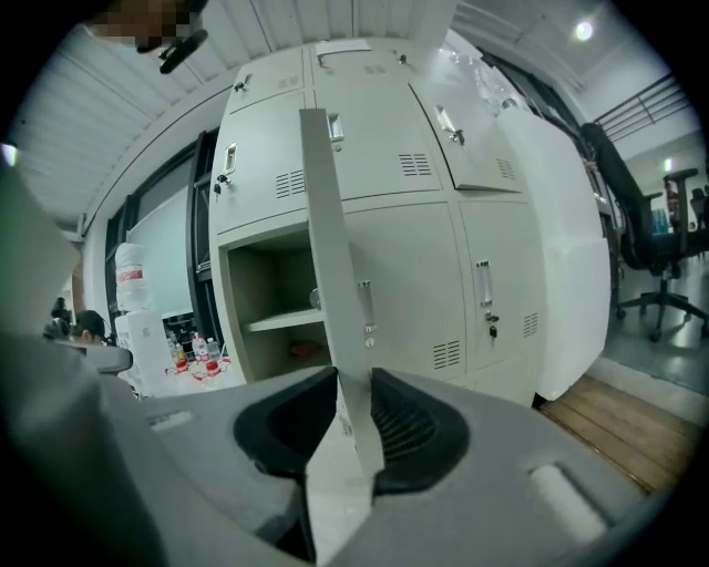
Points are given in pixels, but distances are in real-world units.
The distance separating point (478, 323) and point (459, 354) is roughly 8.7 cm.
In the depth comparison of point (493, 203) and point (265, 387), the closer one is point (265, 387).
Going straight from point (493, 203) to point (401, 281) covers 32.9 cm.
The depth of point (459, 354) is 34.7 cm.
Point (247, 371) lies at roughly 36.7 cm from the camera.
